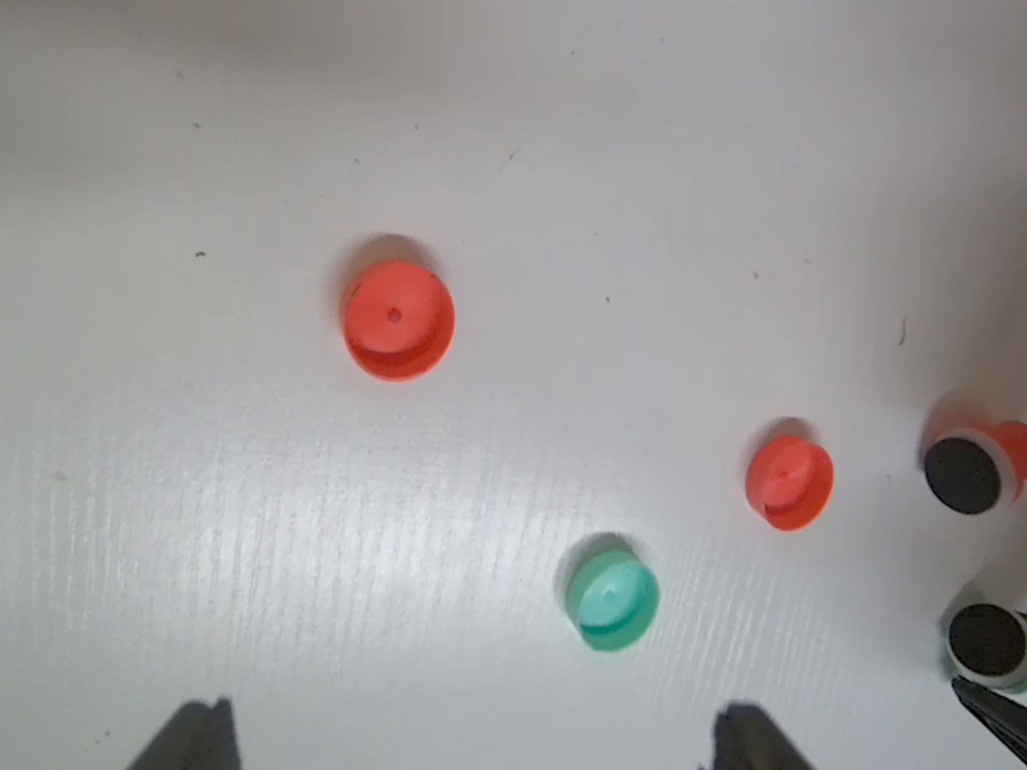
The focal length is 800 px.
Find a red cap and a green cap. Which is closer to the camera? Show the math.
Red cap: pixel (394, 305), depth: about 18.7 cm
Green cap: pixel (615, 591), depth: about 22.7 cm
Compare the depths: 18.7 < 22.7
Closer: red cap
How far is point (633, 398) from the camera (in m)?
0.217
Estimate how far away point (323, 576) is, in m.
0.198
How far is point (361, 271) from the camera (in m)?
0.185
